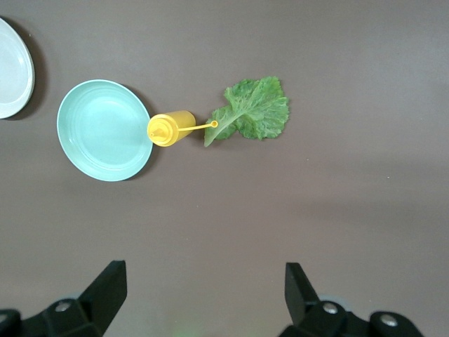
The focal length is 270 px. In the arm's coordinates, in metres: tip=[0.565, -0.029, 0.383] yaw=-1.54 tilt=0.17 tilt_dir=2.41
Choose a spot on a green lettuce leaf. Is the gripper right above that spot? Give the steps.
Green lettuce leaf: at (256, 112)
Spot straight below the gripper: (241, 154)
Error right in the picture ≈ 0.029 m
Error up in the picture ≈ 0.082 m
Picture right, in the arm's axes = (cos(yaw), sin(yaw)) = (cos(-1.54), sin(-1.54)) = (0.031, -1.000)
Picture up, in the arm's axes = (-sin(yaw), cos(yaw)) = (1.000, 0.031)
Move = error right × picture right + error up × picture up = 0.029 × (0.031, -1.000) + 0.082 × (1.000, 0.031) = (0.083, -0.026) m
Goal = tip + move = (0.565, -0.029) + (0.083, -0.026) = (0.648, -0.055) m
Length of the move = √(0.083² + (-0.026)²) = 0.087 m
Lined up (within 0.02 m)? 0.087 ≥ 0.02, so no
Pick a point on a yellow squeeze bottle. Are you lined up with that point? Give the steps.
Yellow squeeze bottle: at (167, 128)
Spot straight below the gripper: (241, 154)
Error right in the picture ≈ -0.097 m
Error up in the picture ≈ 0.065 m
Picture right, in the arm's axes = (cos(yaw), sin(yaw)) = (cos(-1.54), sin(-1.54)) = (0.031, -1.000)
Picture up, in the arm's axes = (-sin(yaw), cos(yaw)) = (1.000, 0.031)
Move = error right × picture right + error up × picture up = -0.097 × (0.031, -1.000) + 0.065 × (1.000, 0.031) = (0.062, 0.099) m
Goal = tip + move = (0.565, -0.029) + (0.062, 0.099) = (0.627, 0.070) m
Length of the move = √(0.062² + 0.099²) = 0.117 m
Lined up (within 0.02 m)? 0.117 ≥ 0.02, so no
